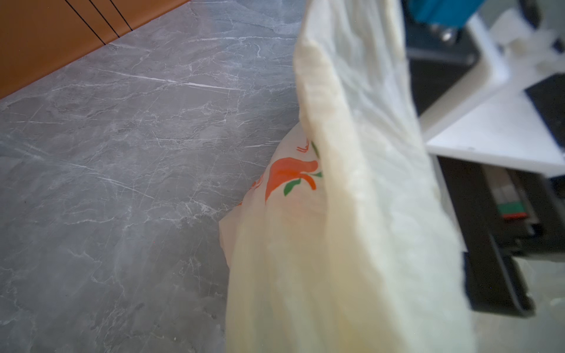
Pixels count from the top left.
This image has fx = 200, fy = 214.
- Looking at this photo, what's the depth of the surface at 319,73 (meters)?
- approx. 0.06 meters
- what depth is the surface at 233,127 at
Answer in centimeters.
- approx. 35 centimeters
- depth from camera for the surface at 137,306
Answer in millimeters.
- approx. 266 millimeters
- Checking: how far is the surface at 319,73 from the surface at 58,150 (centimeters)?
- approx. 52 centimeters
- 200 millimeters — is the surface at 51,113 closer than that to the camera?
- no
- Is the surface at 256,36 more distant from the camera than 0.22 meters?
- yes
